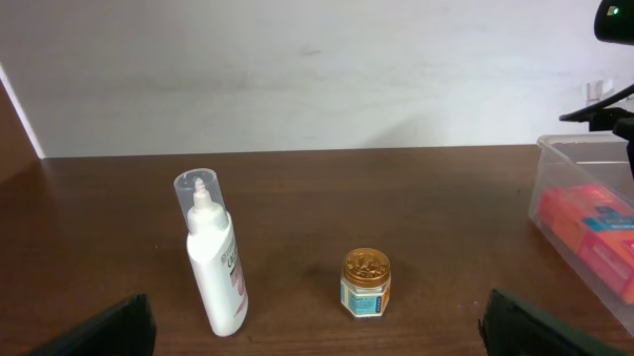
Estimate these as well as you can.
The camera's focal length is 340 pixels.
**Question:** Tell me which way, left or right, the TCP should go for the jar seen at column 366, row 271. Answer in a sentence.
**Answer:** To bring the tool in line with the jar seen at column 366, row 271, nudge it right.

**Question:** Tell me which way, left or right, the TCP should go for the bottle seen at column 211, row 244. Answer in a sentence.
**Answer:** To bring the tool in line with the bottle seen at column 211, row 244, nudge it left.

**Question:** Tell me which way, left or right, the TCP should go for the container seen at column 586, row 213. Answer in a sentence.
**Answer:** To bring the tool in line with the container seen at column 586, row 213, nudge it right.

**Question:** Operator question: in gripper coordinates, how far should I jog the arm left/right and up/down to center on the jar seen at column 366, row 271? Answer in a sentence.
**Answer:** In the gripper frame, pointing the fingers straight at the jar seen at column 366, row 271 calls for a shift of 3.7 centimeters right and 11.4 centimeters down.

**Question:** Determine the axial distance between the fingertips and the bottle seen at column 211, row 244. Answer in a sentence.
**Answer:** In the pointing direction, the distance still to close between the jaws and the bottle seen at column 211, row 244 is 12.7 centimeters.

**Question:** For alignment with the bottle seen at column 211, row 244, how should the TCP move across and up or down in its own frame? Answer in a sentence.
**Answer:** The sideways and vertical offset from the gripper's axis to the bottle seen at column 211, row 244 is 7.7 centimeters left and 6.9 centimeters down.

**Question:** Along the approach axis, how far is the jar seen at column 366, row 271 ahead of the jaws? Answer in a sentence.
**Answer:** Along the tool axis, the jar seen at column 366, row 271 sits beyond the tool tip by 15.3 centimeters.

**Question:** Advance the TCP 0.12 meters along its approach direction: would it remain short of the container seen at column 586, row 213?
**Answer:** yes

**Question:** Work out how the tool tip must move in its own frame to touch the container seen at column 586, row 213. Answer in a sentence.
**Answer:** The fingertips will meet the container seen at column 586, row 213 after a gripper-frame move of 24.9 centimeters right, 8.9 centimeters down and 20.6 centimeters forward.

